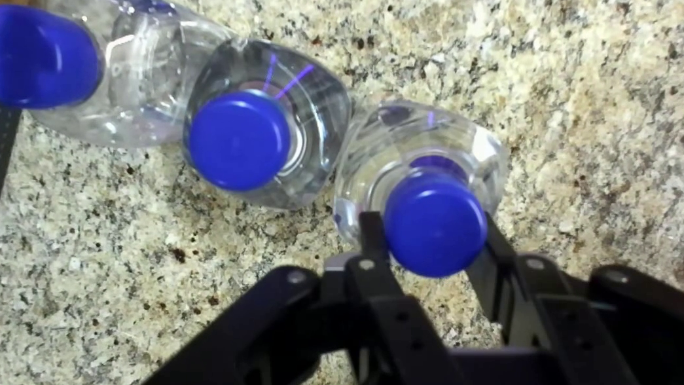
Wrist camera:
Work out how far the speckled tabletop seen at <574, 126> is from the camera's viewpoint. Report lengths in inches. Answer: Estimated at 13 in.
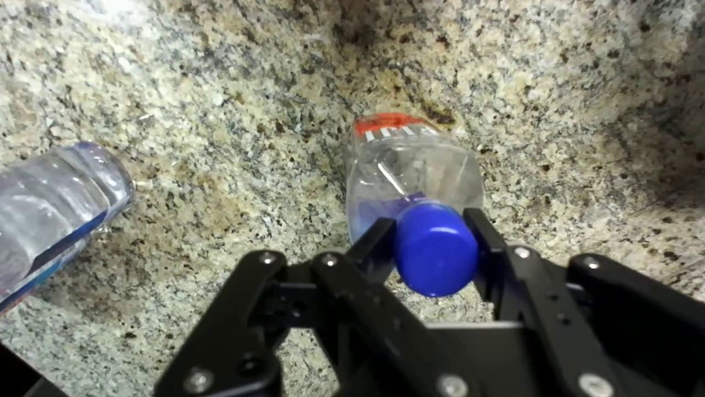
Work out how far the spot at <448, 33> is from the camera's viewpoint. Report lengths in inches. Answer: Estimated at 12 in.
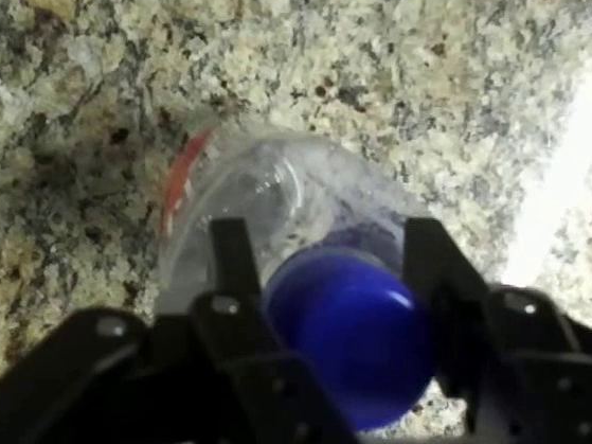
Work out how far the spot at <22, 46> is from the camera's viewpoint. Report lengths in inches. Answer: Estimated at 11 in.
